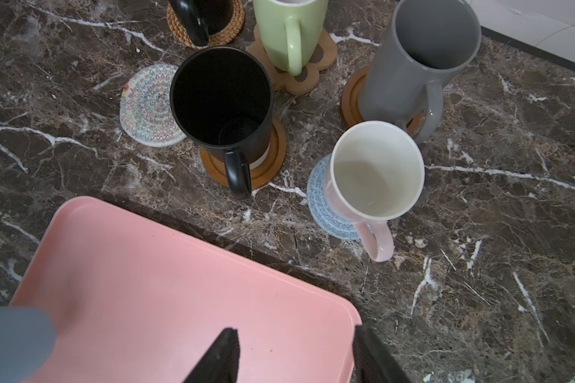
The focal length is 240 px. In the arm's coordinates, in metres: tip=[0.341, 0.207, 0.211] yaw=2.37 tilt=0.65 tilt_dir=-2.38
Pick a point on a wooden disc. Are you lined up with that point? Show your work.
Wooden disc: pixel (273, 155)
Going straight down, the gripper lands at: (290, 282)
Error right in the picture ≈ -0.021 m
Error up in the picture ≈ 0.145 m
Picture right, in the arm's axes = (cos(yaw), sin(yaw)) = (cos(2.37), sin(2.37)) = (-0.717, 0.697)
Picture up, in the arm's axes = (-sin(yaw), cos(yaw)) = (-0.697, -0.717)
Move = error right × picture right + error up × picture up = -0.021 × (-0.717, 0.697) + 0.145 × (-0.697, -0.717) = (-0.086, -0.119) m
Target = tip + move = (0.341, 0.207) + (-0.086, -0.119) = (0.255, 0.088) m
Distance to move = √((-0.086)² + (-0.119)²) = 0.147 m
Lined up (within 0.02 m)? 0.147 ≥ 0.02, so no
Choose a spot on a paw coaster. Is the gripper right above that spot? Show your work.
Paw coaster: pixel (326, 52)
Going straight down, the gripper lands at: (290, 282)
Error right in the picture ≈ 0.052 m
Error up in the picture ≈ 0.288 m
Picture right, in the arm's axes = (cos(yaw), sin(yaw)) = (cos(2.37), sin(2.37)) = (-0.717, 0.697)
Picture up, in the arm's axes = (-sin(yaw), cos(yaw)) = (-0.697, -0.717)
Move = error right × picture right + error up × picture up = 0.052 × (-0.717, 0.697) + 0.288 × (-0.697, -0.717) = (-0.238, -0.170) m
Target = tip + move = (0.341, 0.207) + (-0.238, -0.170) = (0.103, 0.037) m
Distance to move = √((-0.238)² + (-0.170)²) = 0.292 m
Lined up (within 0.02 m)? 0.292 ≥ 0.02, so no
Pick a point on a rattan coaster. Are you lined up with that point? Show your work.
Rattan coaster: pixel (231, 28)
Going straight down, the gripper lands at: (290, 282)
Error right in the picture ≈ -0.082 m
Error up in the picture ≈ 0.321 m
Picture right, in the arm's axes = (cos(yaw), sin(yaw)) = (cos(2.37), sin(2.37)) = (-0.717, 0.697)
Picture up, in the arm's axes = (-sin(yaw), cos(yaw)) = (-0.697, -0.717)
Move = error right × picture right + error up × picture up = -0.082 × (-0.717, 0.697) + 0.321 × (-0.697, -0.717) = (-0.165, -0.287) m
Target = tip + move = (0.341, 0.207) + (-0.165, -0.287) = (0.176, -0.080) m
Distance to move = √((-0.165)² + (-0.287)²) = 0.331 m
Lined up (within 0.02 m)? 0.331 ≥ 0.02, so no
